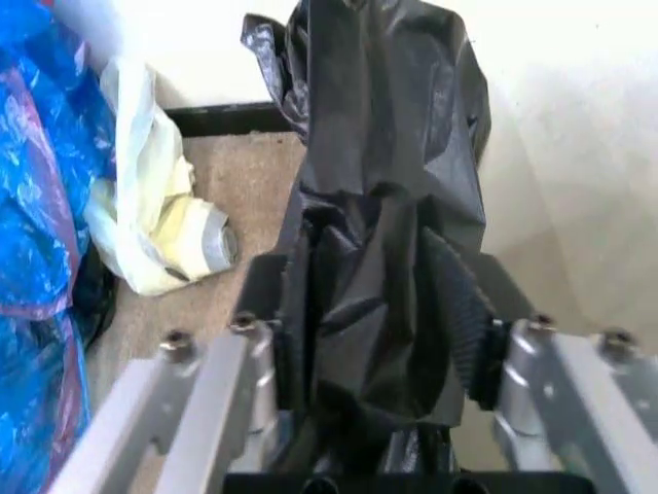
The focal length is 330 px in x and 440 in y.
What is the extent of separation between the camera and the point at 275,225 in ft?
1.76

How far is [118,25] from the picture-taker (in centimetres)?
51.1

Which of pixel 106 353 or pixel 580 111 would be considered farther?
pixel 106 353

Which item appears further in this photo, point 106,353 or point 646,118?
point 106,353

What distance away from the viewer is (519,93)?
211mm

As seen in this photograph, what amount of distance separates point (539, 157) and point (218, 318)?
0.43m

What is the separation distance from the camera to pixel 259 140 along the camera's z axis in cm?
60.2

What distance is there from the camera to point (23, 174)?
41.5 centimetres

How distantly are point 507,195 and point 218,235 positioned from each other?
38.4 centimetres

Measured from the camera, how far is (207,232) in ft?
1.65

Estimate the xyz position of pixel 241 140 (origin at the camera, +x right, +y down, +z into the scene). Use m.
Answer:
(-0.154, -0.149, 0.615)

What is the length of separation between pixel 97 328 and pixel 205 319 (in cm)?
18.2

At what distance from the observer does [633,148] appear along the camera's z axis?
17.6cm

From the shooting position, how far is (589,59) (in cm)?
18.3

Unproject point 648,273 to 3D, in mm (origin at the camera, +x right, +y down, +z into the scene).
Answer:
(182, 10, 185)

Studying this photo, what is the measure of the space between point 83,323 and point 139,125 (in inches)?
9.62

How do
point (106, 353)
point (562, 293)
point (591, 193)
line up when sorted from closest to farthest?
point (591, 193) → point (562, 293) → point (106, 353)
